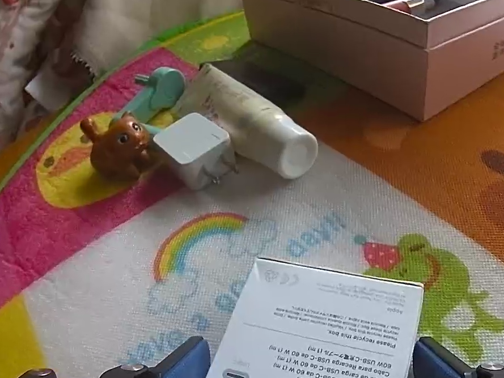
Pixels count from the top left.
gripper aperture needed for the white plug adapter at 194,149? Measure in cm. 3.8 cm.
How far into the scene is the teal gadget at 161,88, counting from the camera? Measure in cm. 28.0 cm.
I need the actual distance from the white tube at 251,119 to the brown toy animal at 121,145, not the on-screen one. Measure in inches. 3.1 in.
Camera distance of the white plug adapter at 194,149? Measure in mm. 226 mm.
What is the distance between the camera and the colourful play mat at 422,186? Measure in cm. 21.8 cm.
